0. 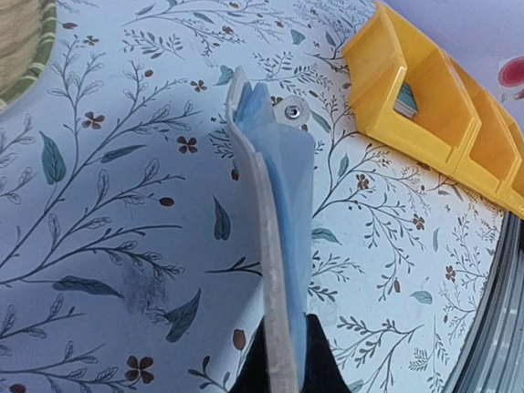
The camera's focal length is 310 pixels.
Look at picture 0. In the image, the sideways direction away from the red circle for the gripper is left.
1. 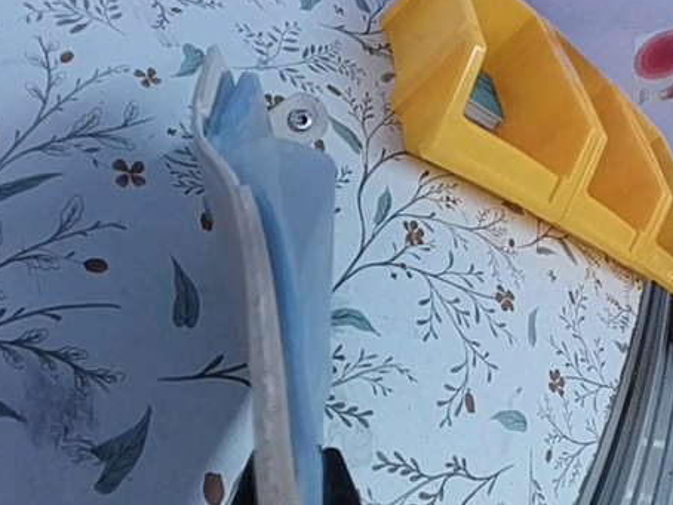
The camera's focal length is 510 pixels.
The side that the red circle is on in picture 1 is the right.
